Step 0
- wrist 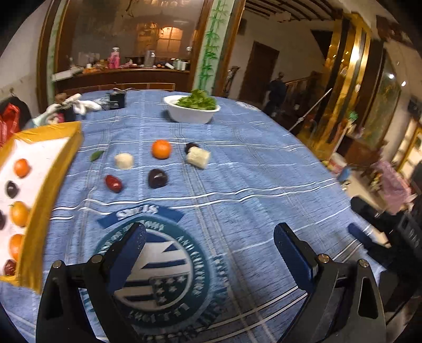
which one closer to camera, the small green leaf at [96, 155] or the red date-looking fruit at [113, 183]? The red date-looking fruit
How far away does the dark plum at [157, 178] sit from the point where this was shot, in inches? ~8.1 inches
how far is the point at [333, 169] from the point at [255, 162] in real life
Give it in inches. ~92.2 inches
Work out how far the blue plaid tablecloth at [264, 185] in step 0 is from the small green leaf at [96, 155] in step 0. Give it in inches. ~11.7 inches
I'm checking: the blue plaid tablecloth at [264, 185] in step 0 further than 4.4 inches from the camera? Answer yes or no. Yes
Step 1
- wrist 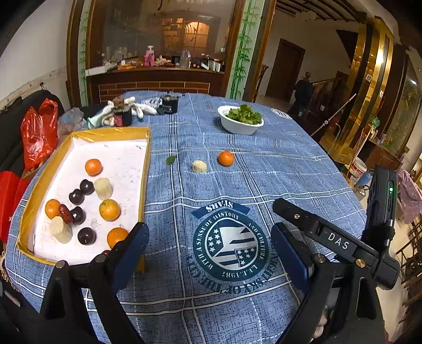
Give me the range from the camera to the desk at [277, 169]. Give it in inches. ~15.0 inches
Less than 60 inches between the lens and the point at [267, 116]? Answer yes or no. Yes
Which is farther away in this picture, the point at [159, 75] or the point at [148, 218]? The point at [159, 75]
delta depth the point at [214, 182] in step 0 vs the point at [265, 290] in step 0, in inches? ~4.6 inches
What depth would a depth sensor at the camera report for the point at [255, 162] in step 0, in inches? ~12.7 inches
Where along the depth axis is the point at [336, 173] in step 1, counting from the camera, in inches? ~16.5 inches
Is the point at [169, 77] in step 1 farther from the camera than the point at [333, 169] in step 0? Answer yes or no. No
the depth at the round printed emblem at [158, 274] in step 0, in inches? ~4.9 inches
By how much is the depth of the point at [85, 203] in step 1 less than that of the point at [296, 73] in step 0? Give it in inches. 144.9 inches
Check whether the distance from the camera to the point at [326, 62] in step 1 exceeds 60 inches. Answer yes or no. Yes
